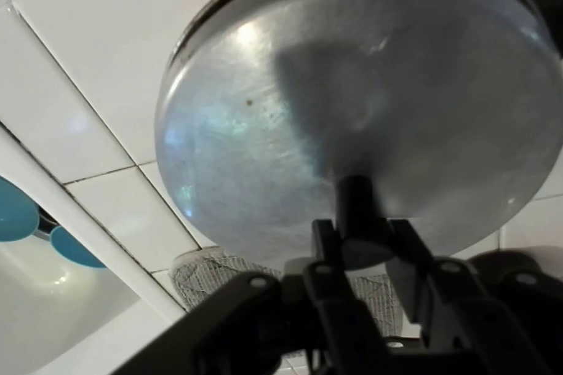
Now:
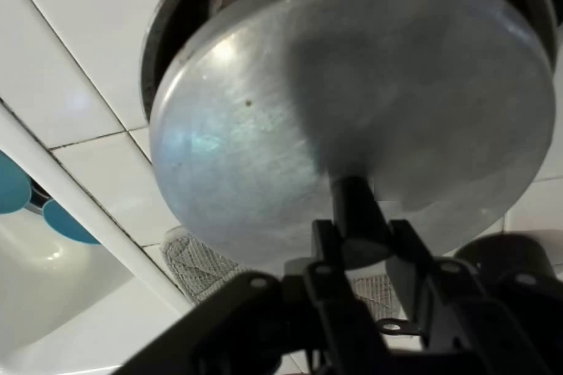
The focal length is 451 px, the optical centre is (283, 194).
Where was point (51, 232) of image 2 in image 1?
[58, 257]
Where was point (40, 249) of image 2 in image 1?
[47, 274]
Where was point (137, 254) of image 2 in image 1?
[145, 278]
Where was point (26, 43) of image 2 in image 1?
[43, 88]
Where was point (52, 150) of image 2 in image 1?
[66, 185]
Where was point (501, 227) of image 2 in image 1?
[497, 245]
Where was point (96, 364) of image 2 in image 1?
out of view
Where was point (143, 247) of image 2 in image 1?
[152, 273]
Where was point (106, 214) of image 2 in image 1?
[116, 242]
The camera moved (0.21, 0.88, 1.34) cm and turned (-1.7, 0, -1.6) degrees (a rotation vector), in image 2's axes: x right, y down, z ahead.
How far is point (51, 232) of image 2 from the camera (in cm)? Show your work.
Same point in image 1: (58, 257)
Lens distortion: small
Corrected for the turn = (58, 257) rotated by (1.7, 0, 1.6) degrees = (57, 237)
Parallax in x = 57 - 51 = 6 px, too small to triangulate
Estimated depth ≈ 68.1 cm
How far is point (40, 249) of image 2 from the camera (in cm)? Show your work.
Same point in image 1: (47, 274)
Lens distortion: small
Corrected for the turn = (47, 274) rotated by (1.7, 0, 1.6) degrees = (46, 254)
Parallax in x = 46 - 40 = 6 px, too small to triangulate
Estimated depth ≈ 70.4 cm
